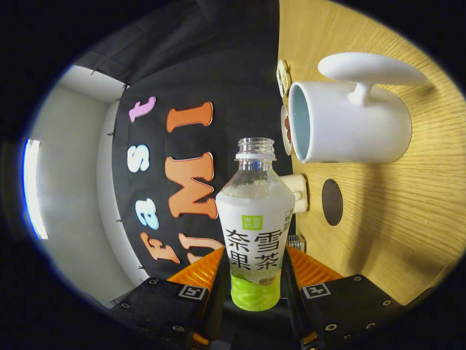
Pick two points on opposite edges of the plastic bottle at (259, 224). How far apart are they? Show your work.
True size ≈ 4.5 cm
Opposite edges: (221, 224), (289, 224)
Size in the image = 289 - 221 = 68 px
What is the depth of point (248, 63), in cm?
67.3
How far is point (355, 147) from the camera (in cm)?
7.9
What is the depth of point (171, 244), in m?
0.84
